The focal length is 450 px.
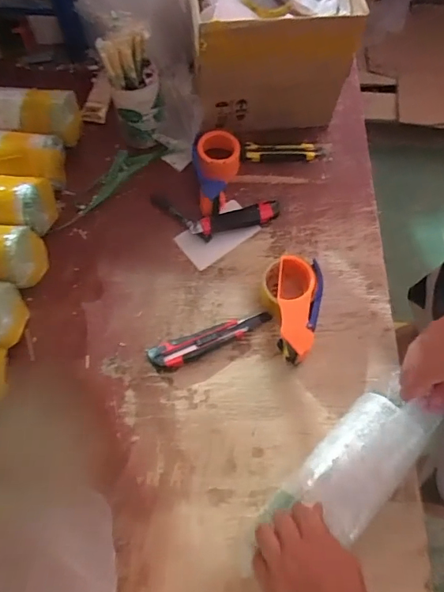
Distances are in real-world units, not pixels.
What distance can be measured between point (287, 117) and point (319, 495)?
0.63 metres

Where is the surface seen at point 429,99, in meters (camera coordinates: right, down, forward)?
(0.847, -0.802, 1.794)

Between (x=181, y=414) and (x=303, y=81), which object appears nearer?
(x=181, y=414)

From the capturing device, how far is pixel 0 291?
0.62 meters

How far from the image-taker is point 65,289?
71.2 cm

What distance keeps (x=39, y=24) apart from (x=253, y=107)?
18.12 inches

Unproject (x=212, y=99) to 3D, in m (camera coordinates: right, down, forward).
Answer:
(-0.016, -0.338, 0.747)

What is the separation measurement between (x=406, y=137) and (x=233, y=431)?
4.876 feet

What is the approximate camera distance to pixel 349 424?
0.56m

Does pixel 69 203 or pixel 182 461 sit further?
pixel 69 203

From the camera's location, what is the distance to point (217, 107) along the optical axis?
30.19 inches

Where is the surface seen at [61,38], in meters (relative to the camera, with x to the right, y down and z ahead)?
(-0.325, -0.521, 0.858)

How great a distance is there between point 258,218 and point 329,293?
0.558 feet

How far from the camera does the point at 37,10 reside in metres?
0.80

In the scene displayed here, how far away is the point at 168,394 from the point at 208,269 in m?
0.21

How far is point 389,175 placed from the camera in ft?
5.73

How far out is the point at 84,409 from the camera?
0.64m

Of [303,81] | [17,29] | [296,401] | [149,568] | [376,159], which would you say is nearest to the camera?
[149,568]

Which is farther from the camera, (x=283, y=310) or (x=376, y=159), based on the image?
(x=376, y=159)

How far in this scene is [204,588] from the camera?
0.57 m

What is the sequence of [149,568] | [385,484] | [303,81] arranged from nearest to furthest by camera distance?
[385,484] → [149,568] → [303,81]

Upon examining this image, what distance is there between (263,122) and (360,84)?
44.99 inches

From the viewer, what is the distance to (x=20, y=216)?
673 mm
